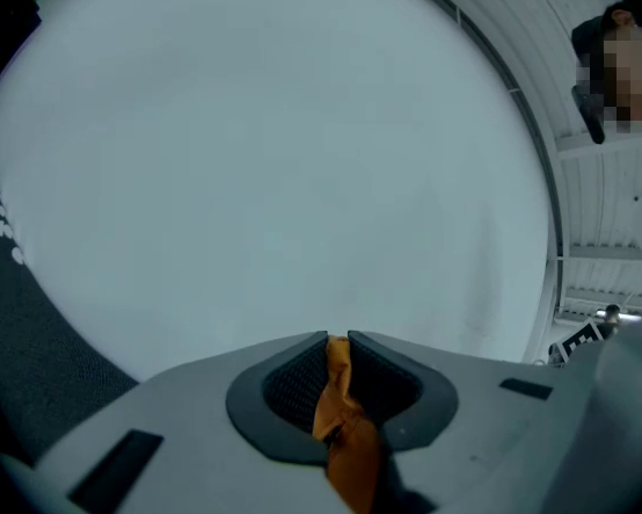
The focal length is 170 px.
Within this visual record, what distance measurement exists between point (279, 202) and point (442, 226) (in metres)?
0.271

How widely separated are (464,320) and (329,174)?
0.400 metres

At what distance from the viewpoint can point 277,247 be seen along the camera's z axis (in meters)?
0.187

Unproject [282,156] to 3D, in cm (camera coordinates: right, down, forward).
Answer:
(-4.6, -11.5, 18.3)

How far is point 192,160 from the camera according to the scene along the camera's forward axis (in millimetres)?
154

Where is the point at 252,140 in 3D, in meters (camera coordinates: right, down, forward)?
(-0.081, -0.131, 0.171)

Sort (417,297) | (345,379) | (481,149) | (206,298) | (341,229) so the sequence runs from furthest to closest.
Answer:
(481,149)
(417,297)
(341,229)
(206,298)
(345,379)

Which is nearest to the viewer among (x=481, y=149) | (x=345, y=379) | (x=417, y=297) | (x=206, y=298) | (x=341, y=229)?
(x=345, y=379)

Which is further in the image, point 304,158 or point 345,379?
point 304,158

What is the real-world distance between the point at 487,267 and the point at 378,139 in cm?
40.6

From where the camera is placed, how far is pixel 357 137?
8.22 inches

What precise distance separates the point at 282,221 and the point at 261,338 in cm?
13.2

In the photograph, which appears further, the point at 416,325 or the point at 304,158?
the point at 416,325

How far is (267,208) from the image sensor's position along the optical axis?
18.2 cm

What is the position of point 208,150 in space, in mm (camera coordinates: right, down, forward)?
(-127, -115, 158)

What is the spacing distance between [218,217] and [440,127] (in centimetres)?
43.9

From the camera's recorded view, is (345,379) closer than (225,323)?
Yes

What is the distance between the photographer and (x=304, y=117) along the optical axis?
0.609 ft

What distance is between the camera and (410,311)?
0.811 ft

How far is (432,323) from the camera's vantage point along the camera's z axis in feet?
0.872

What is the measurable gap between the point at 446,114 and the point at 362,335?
0.495 meters

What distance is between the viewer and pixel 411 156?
0.239 metres

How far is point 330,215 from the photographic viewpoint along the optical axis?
203mm
